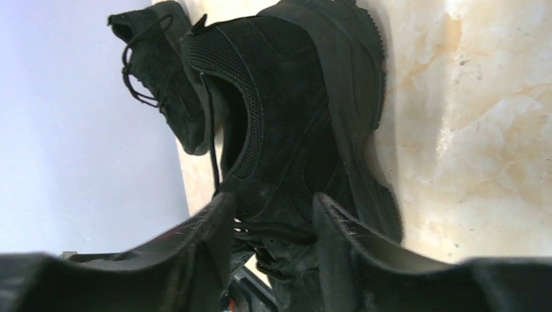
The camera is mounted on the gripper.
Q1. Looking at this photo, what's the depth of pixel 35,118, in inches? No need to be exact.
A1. 25 inches

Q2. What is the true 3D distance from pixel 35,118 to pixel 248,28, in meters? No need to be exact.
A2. 0.70 meters

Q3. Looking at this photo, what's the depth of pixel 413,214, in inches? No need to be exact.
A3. 8 inches

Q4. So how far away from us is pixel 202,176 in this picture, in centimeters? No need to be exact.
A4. 60 centimeters

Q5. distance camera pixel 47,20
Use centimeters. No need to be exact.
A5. 64 centimeters

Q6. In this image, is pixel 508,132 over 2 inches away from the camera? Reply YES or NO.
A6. YES

